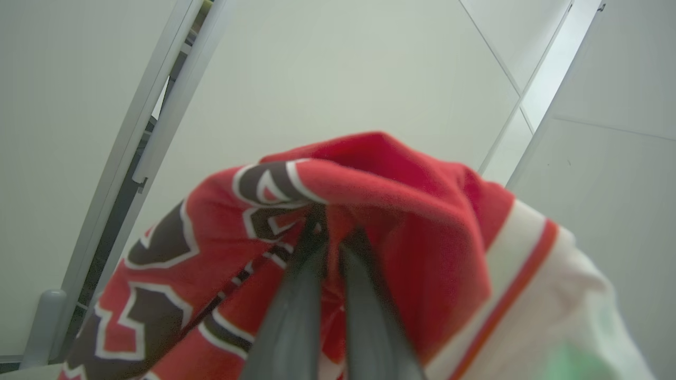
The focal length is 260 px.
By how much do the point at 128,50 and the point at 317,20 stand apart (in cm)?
34.7

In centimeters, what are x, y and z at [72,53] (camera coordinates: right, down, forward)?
(-39.3, -20.0, 35.9)

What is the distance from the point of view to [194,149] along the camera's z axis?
1.639 feet

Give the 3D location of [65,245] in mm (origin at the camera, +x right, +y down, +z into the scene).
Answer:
(-487, 103, 438)

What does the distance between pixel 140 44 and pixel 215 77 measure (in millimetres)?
119

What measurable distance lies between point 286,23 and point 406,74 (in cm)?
36.1

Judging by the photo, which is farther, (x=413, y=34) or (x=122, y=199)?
(x=413, y=34)

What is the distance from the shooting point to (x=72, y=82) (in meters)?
0.371

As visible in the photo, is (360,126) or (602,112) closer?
(360,126)

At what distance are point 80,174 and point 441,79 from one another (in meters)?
0.907

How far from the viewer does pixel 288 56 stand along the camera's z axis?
1.740ft

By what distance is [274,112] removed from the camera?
55.9 cm

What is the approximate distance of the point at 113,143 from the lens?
430mm

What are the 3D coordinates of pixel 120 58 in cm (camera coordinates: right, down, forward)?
(-34.3, -20.6, 39.3)

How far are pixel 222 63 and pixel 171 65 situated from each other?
0.085m

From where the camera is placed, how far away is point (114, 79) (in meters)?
0.399

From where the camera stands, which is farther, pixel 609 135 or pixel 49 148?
pixel 609 135

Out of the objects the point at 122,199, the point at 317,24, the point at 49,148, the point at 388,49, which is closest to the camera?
the point at 49,148

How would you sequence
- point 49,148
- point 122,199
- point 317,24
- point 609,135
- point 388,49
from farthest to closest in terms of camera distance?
point 609,135, point 388,49, point 317,24, point 122,199, point 49,148

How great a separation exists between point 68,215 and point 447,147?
101.6 centimetres

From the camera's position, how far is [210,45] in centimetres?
45.1

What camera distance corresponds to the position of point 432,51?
0.735m

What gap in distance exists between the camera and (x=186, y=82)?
45.2cm
